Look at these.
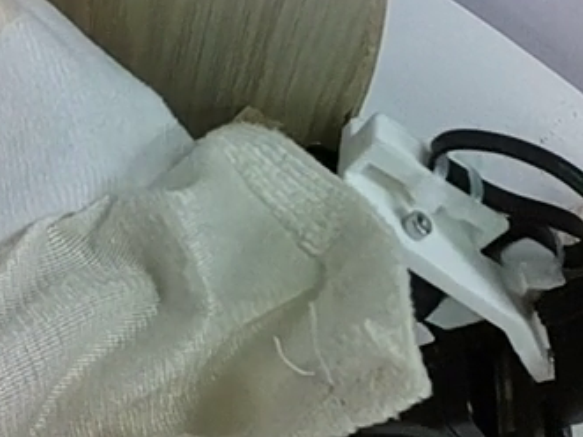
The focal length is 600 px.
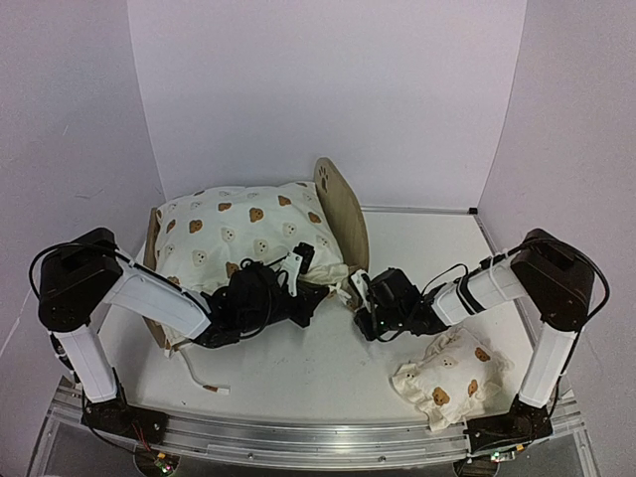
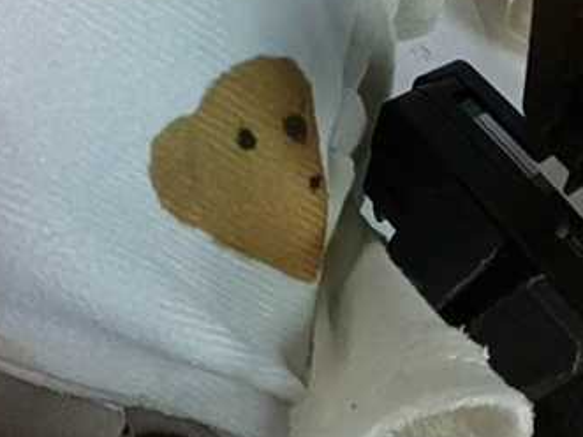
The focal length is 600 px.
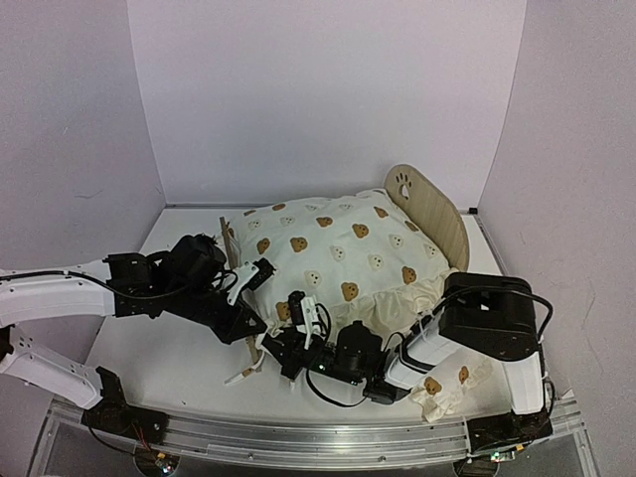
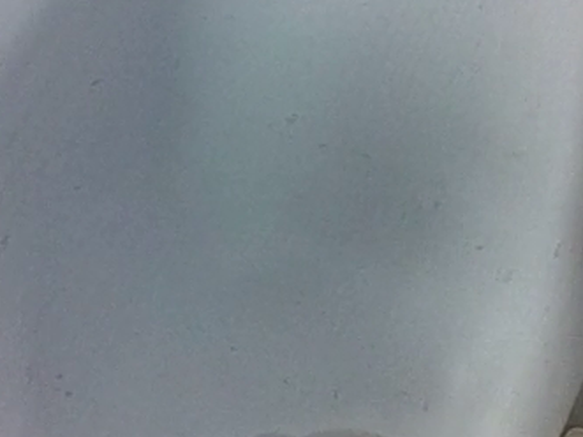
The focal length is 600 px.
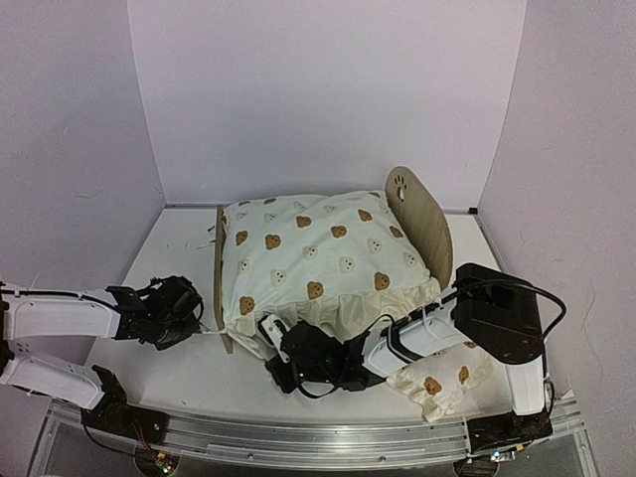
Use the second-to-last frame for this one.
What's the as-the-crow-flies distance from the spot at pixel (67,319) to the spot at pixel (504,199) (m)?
About 0.118 meters.
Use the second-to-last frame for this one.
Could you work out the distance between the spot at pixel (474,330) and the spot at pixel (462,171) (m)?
0.043 meters
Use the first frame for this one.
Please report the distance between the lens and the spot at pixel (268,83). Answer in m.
The spot at pixel (268,83) sits about 0.165 meters away.
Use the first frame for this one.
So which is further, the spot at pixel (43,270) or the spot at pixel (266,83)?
It's the spot at pixel (266,83).
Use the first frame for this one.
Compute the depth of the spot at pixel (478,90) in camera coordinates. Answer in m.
Around 0.466 meters.
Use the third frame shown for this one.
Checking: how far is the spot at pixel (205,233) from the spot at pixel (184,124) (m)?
Roughly 0.016 meters.
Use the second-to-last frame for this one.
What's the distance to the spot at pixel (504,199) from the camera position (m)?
It's roughly 0.160 meters from the lens.
